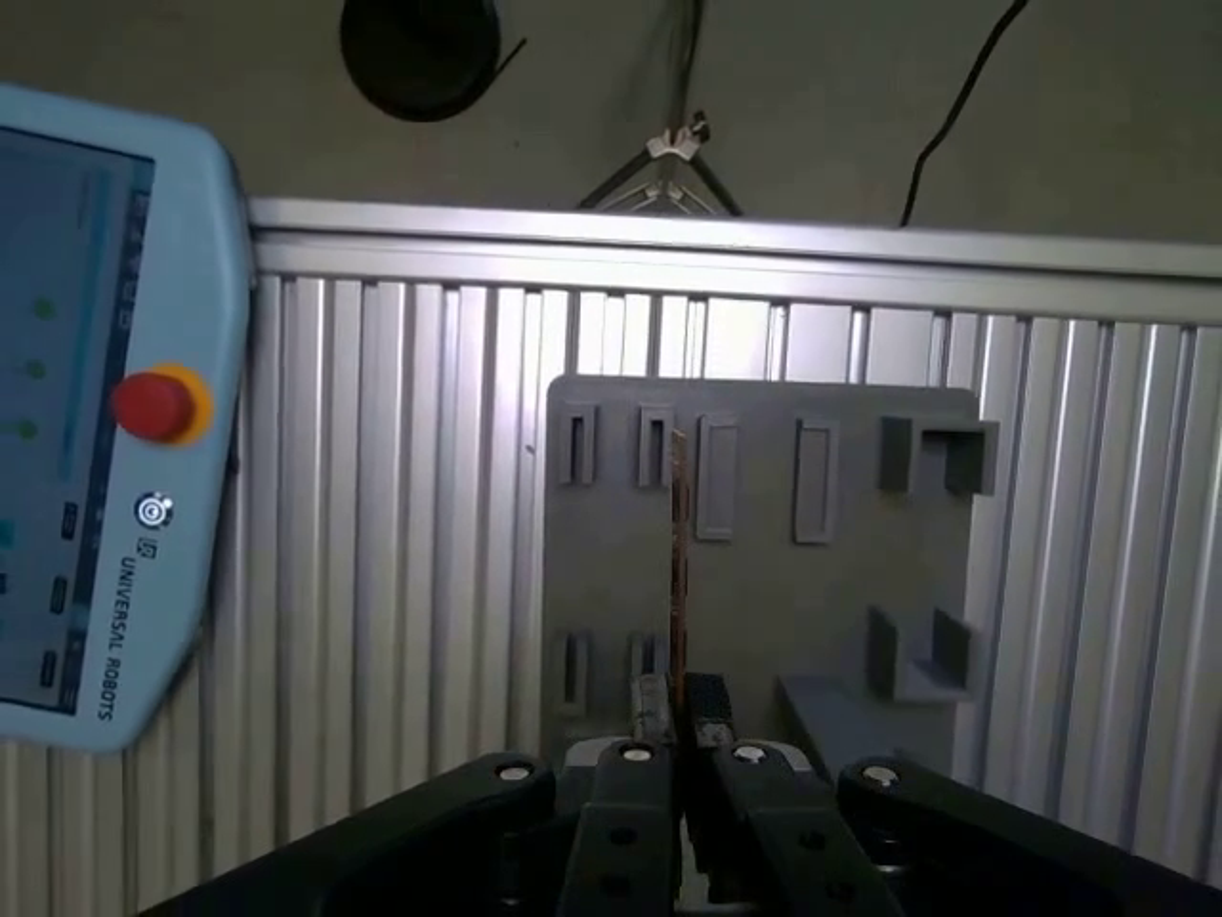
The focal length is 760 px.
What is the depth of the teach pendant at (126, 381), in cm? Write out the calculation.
Physical size ≈ 28.9 cm
Edges: (126, 111), (126, 746)
Apparent size = 746 − 111 = 635 px
Depth = focal length × physical size ÷ apparent size = 760 × 28.9 ÷ 635 = 34.6 cm
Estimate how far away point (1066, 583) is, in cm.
37.2
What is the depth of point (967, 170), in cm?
113.9
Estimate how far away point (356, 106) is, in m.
1.149
